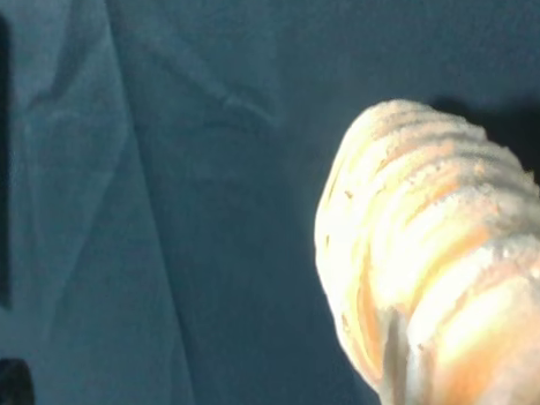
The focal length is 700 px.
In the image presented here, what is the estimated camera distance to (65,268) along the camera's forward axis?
356 mm

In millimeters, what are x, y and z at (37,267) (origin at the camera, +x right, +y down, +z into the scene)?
(-121, 34, 369)

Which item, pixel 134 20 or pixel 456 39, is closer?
pixel 456 39

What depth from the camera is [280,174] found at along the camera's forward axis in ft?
0.868

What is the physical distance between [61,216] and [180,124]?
9.5 cm

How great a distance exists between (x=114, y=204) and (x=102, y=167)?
0.058ft

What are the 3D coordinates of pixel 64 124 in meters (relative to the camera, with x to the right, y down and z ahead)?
(-0.093, -0.036, 0.321)

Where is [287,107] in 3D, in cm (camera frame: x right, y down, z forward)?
(0.6, -3.4, 25.3)

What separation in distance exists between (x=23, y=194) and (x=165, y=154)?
0.099 meters

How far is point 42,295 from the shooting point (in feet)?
1.237

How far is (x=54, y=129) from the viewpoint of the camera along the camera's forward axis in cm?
32.6

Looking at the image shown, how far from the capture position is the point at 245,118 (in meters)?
0.265

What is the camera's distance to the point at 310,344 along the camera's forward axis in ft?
0.931

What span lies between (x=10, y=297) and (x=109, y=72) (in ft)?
0.541

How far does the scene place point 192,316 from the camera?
1.043 feet

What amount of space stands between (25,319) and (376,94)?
258mm

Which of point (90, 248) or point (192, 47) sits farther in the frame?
point (90, 248)

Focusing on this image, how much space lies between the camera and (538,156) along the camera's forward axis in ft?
0.684

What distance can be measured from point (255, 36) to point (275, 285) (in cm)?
9.9

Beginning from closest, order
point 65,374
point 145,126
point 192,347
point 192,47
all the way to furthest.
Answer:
point 192,47 → point 145,126 → point 192,347 → point 65,374

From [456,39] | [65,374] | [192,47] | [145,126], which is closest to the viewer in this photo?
[456,39]

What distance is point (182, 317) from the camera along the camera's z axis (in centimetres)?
32.2

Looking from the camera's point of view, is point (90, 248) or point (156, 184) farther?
point (90, 248)
